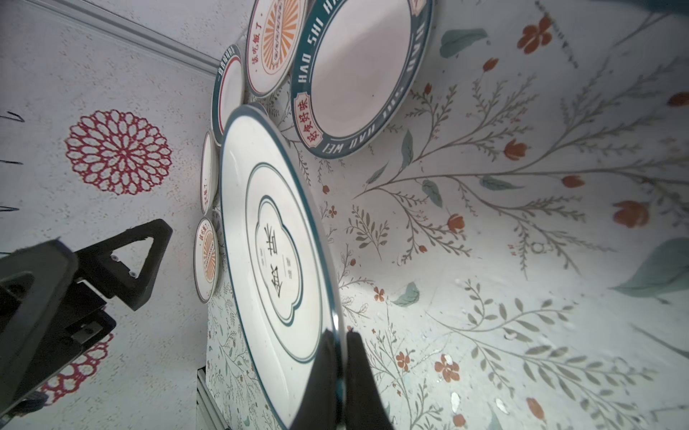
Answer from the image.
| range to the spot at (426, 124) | 7 in |
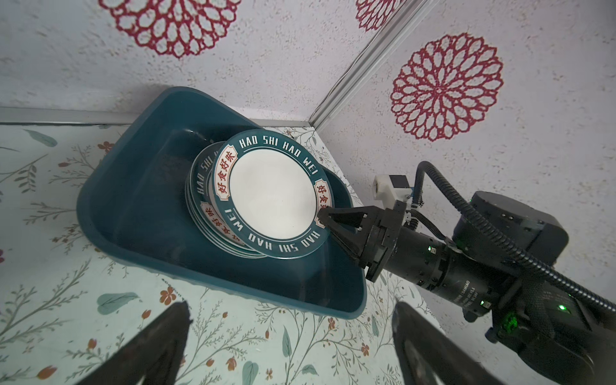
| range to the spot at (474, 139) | 19 in |
